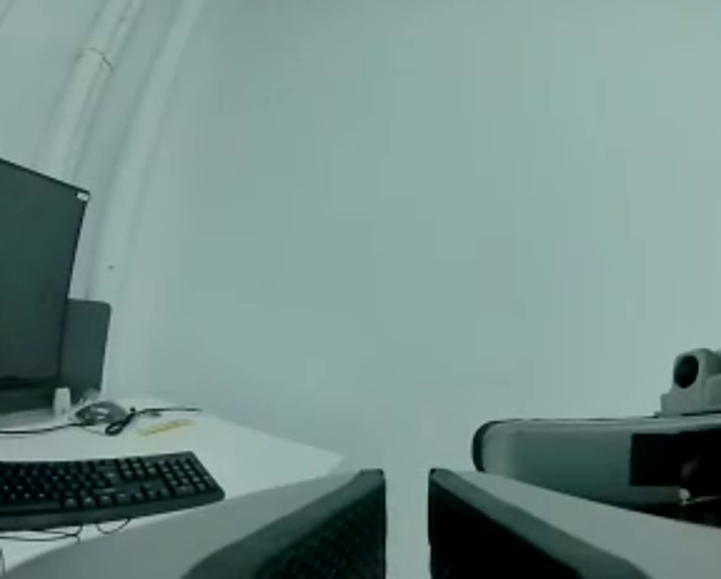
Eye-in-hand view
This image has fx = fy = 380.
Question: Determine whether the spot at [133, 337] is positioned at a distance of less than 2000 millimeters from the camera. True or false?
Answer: true

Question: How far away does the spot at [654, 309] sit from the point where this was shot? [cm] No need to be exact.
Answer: approx. 72 centimeters

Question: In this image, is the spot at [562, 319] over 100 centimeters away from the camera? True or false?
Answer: false

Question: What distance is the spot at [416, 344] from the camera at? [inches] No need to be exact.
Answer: approx. 34 inches

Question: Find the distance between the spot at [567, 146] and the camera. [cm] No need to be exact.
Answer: approx. 82 centimeters

